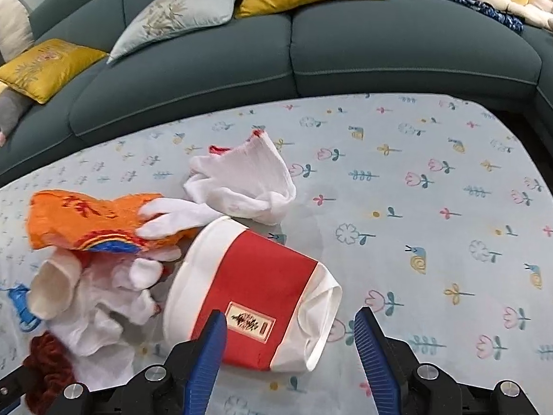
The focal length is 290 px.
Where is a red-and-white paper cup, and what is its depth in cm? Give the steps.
Position in the image: (279, 300)
Edge pixels: (231, 363), (273, 242)
Size in the image = √((273 − 231)² + (363 − 242)²) = 128 px
Physical size ≈ 7.1 cm
Distance from the camera = focal length × physical size ÷ size in the image = 290 × 7.1 ÷ 128 = 16.1 cm
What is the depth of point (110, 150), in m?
0.32
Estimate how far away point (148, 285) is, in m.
0.17
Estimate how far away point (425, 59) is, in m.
0.52
